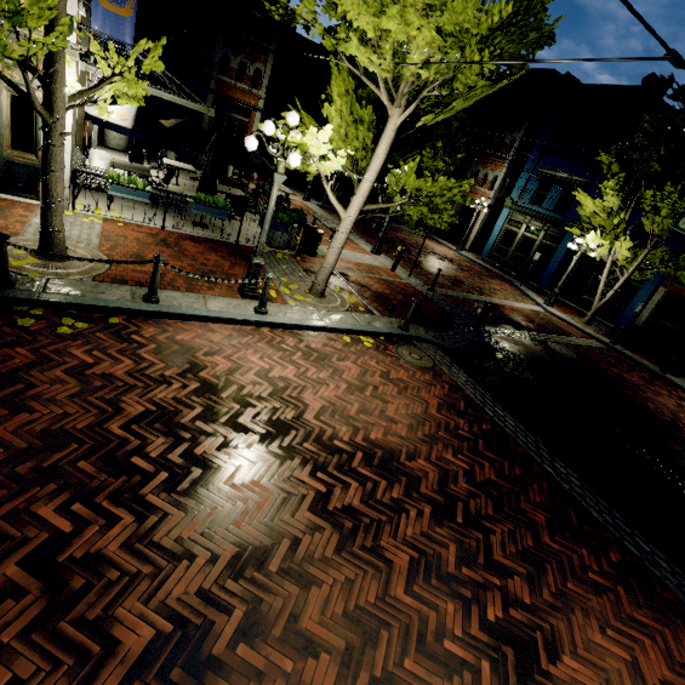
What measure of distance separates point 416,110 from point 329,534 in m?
8.17

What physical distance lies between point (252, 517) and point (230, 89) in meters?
26.3

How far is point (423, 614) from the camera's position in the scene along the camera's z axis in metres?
3.79

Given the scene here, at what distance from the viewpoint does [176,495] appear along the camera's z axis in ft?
13.1

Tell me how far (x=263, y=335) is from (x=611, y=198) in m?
16.4

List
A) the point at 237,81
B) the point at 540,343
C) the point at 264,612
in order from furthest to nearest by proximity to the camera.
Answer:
the point at 237,81
the point at 540,343
the point at 264,612

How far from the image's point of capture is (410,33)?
5.80 metres

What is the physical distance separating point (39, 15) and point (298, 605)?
22.4ft

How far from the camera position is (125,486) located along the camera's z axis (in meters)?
3.88

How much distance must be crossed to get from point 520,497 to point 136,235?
969cm

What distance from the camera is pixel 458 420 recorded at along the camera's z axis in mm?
7089

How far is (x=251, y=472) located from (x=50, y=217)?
5777 mm

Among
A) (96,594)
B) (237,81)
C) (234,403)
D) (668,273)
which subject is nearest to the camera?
(96,594)

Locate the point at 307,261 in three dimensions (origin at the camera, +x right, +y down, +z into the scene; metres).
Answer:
(-1.12, -2.60, 12.20)

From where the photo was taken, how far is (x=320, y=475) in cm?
484

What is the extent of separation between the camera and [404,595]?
3.88 meters

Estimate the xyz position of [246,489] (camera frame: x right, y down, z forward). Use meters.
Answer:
(-1.05, 1.60, 4.32)

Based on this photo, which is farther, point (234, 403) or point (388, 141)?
point (388, 141)

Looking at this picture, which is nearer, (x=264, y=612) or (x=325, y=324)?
(x=264, y=612)

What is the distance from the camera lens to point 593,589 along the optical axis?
474cm

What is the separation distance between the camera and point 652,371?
14753mm

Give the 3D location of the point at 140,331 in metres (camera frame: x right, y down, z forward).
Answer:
(-3.23, -0.19, 6.18)

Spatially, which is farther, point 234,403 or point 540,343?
point 540,343
